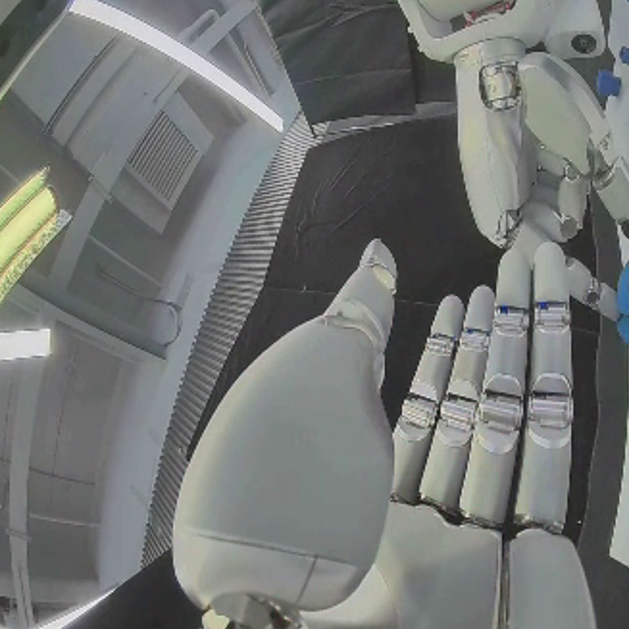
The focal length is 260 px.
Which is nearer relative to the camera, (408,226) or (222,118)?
(408,226)

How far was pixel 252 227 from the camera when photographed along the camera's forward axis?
62.28 inches

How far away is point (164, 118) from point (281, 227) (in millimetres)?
1653

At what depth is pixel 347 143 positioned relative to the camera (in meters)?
1.293

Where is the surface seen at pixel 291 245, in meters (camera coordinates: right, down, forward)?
(-0.113, -0.264, 1.240)

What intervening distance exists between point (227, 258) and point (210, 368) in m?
0.575

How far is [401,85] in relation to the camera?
1.058 metres

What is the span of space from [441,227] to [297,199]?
2.599 feet

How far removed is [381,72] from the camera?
3.432 ft

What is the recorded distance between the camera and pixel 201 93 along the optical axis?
2.121 meters

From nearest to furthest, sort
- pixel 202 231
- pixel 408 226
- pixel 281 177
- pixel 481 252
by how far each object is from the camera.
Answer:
pixel 481 252 → pixel 408 226 → pixel 281 177 → pixel 202 231

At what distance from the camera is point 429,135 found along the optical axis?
39.48 inches

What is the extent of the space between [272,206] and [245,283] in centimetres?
40.6

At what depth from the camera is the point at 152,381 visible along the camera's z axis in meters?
1.751

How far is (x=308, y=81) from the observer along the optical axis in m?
1.211

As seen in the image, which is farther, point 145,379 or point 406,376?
point 145,379

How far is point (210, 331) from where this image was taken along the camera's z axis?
1.511m

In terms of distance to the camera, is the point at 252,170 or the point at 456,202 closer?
the point at 456,202

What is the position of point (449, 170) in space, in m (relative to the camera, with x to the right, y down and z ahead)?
(0.503, -0.468, 0.878)

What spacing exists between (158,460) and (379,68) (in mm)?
2151

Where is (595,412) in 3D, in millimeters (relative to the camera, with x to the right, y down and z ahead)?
(691, 179, 376)

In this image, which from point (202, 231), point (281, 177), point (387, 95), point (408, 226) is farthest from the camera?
point (202, 231)

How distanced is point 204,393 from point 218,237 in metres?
0.940
